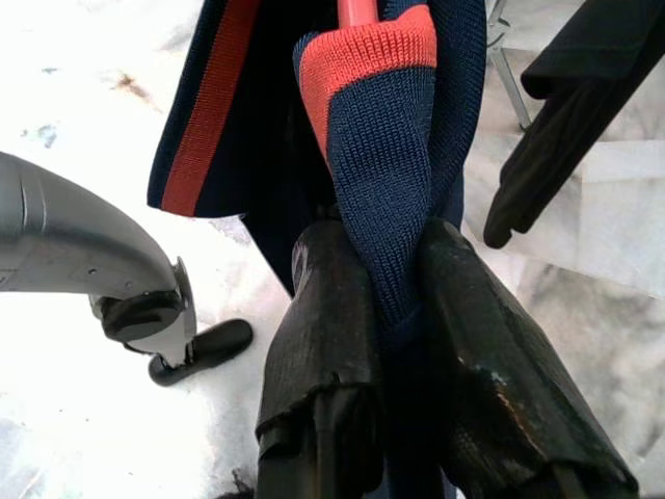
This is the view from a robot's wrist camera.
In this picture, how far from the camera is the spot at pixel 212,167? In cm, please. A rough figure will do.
14 cm.
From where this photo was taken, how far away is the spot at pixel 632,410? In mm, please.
736 mm.
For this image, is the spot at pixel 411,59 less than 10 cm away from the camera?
Yep.
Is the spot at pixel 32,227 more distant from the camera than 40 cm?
Nope.
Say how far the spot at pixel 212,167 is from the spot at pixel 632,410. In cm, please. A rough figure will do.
88 cm.
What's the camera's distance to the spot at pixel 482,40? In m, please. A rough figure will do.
0.09 m.
